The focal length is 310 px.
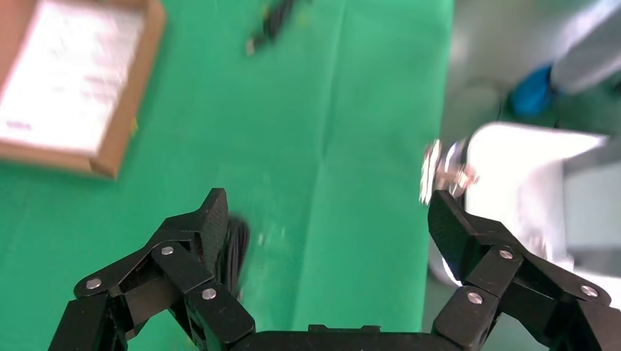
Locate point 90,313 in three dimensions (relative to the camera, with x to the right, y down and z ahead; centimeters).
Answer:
(-5.5, 3.5, 8.2)

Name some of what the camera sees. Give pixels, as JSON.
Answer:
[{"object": "data cable", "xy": [236, 248]}]

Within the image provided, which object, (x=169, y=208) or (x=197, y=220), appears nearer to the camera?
(x=197, y=220)

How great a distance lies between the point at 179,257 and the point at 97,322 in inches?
1.03

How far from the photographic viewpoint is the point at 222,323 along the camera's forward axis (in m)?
0.08

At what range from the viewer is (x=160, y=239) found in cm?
11.2

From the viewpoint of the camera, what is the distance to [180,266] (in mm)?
96

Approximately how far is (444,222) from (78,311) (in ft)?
0.43

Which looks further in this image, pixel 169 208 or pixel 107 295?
pixel 169 208

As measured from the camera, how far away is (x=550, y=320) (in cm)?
9.7

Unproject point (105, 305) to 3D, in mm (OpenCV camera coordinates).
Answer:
(-53, 35, 85)

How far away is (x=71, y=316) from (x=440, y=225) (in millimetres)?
136

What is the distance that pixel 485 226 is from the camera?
0.12 metres

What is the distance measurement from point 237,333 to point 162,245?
4.8 centimetres

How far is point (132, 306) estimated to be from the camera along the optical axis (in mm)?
98

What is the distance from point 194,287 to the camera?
0.289ft

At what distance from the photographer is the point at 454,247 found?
12.8 centimetres
